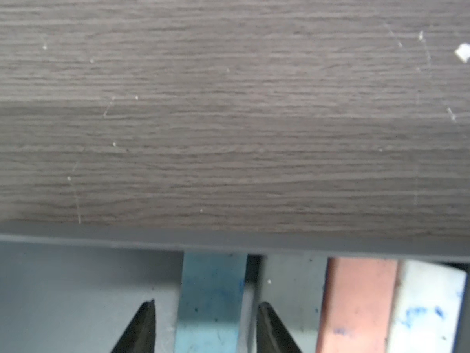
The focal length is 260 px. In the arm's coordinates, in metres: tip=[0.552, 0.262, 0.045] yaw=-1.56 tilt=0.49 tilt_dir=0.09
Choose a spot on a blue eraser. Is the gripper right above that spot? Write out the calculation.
Blue eraser: at (208, 318)
Spot straight below the gripper: (215, 306)
Offset right in the picture ≈ -0.002 m
Offset up in the picture ≈ -0.004 m
Picture right, in the arm's axes = (cos(yaw), sin(yaw)) = (cos(-1.56), sin(-1.56)) = (0.011, -1.000)
Picture up, in the arm's axes = (-sin(yaw), cos(yaw)) = (1.000, 0.011)
Move = offset right * picture right + offset up * picture up = -0.002 * (0.011, -1.000) + (-0.004) * (1.000, 0.011) = (-0.004, 0.002) m
Target = tip + move = (0.552, 0.262) + (-0.004, 0.002) = (0.548, 0.264) m
Length of the move = sqrt((-0.004)^2 + 0.002^2) = 0.004 m
Lined up (within 0.02 m)? 0.004 < 0.02, so yes
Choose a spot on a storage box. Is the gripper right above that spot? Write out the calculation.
Storage box: at (51, 314)
Spot straight below the gripper: (215, 306)
Offset right in the picture ≈ -0.070 m
Offset up in the picture ≈ -0.009 m
Picture right, in the arm's axes = (cos(yaw), sin(yaw)) = (cos(-1.56), sin(-1.56)) = (0.011, -1.000)
Picture up, in the arm's axes = (-sin(yaw), cos(yaw)) = (1.000, 0.011)
Move = offset right * picture right + offset up * picture up = -0.070 * (0.011, -1.000) + (-0.009) * (1.000, 0.011) = (-0.010, 0.070) m
Target = tip + move = (0.552, 0.262) + (-0.010, 0.070) = (0.542, 0.332) m
Length of the move = sqrt((-0.010)^2 + 0.070^2) = 0.071 m
Lined up (within 0.02 m)? 0.071 >= 0.02, so no
